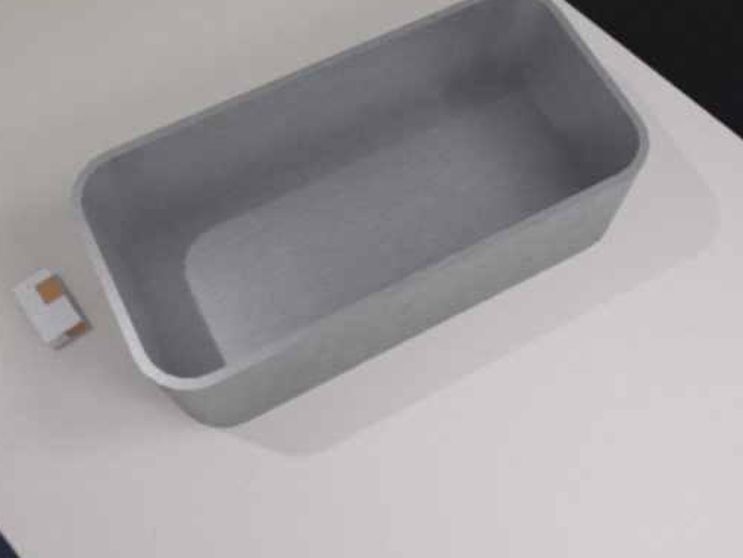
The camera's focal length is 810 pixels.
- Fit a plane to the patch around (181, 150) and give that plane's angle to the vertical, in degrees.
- about 0 degrees
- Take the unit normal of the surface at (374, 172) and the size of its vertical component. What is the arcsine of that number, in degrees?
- about 90 degrees
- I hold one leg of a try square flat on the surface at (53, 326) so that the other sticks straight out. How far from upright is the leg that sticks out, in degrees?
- about 1 degree
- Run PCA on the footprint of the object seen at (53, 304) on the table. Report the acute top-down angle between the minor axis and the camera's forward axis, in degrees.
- about 54 degrees
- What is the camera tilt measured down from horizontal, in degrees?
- about 67 degrees
